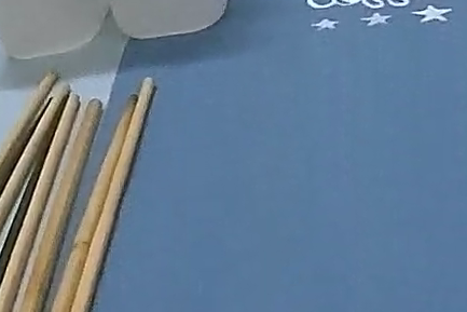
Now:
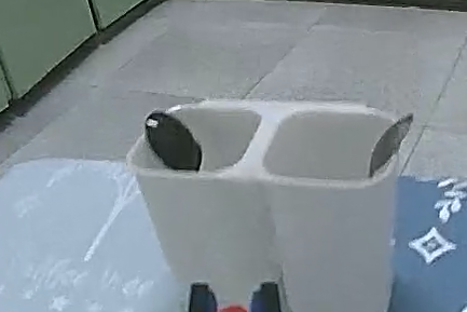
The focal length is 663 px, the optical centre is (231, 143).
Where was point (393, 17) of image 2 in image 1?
out of view
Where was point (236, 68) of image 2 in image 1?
out of view
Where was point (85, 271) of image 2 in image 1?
out of view
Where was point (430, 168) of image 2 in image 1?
hidden
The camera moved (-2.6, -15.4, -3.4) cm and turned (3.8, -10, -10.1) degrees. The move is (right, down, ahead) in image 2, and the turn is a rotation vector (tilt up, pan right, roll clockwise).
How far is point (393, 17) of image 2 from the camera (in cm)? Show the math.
In image 1: out of view, so can't triangulate
Depth ≈ 201.3 cm
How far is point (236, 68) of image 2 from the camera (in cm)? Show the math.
In image 1: out of view, so can't triangulate
Depth ≈ 189.7 cm
